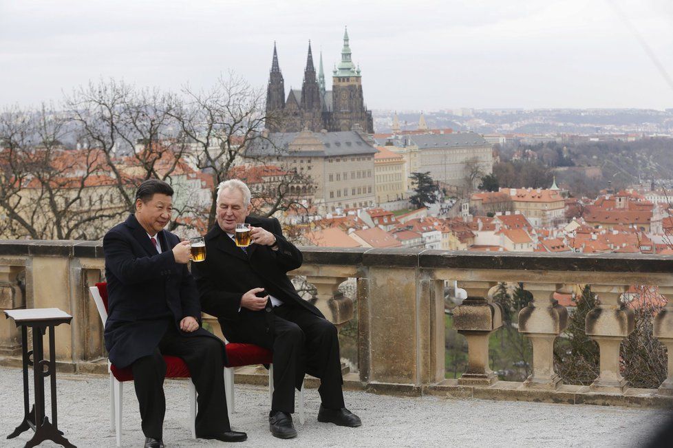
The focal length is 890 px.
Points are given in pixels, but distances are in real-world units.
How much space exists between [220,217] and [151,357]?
2.36ft

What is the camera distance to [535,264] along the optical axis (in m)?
3.99

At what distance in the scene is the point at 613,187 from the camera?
3666 centimetres

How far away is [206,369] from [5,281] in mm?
2093

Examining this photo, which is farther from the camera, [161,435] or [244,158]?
[244,158]

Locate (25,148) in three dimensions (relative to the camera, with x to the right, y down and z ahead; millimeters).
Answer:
(-9444, -2280, 27109)

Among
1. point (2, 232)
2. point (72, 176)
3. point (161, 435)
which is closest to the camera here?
point (161, 435)

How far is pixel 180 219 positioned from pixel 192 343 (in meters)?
23.9

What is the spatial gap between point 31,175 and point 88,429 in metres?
24.8

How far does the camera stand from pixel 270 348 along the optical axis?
3.77 metres

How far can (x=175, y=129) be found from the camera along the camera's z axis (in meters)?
29.1

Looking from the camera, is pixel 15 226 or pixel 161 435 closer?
pixel 161 435

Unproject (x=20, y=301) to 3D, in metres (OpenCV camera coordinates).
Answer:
(-1.80, 0.44, 5.07)

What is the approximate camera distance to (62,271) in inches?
193

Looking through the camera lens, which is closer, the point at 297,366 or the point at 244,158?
the point at 297,366

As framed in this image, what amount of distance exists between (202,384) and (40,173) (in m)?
24.4

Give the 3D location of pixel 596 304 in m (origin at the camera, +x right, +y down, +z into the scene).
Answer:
(1.19, 0.37, 4.09)

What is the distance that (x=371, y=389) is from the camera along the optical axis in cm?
439

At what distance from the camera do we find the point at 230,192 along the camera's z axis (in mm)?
3797

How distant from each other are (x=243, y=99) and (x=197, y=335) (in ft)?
87.3

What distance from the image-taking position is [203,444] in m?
3.51

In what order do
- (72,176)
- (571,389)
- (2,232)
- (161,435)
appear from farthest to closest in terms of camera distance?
(72,176), (2,232), (571,389), (161,435)

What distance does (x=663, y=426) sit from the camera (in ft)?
1.77
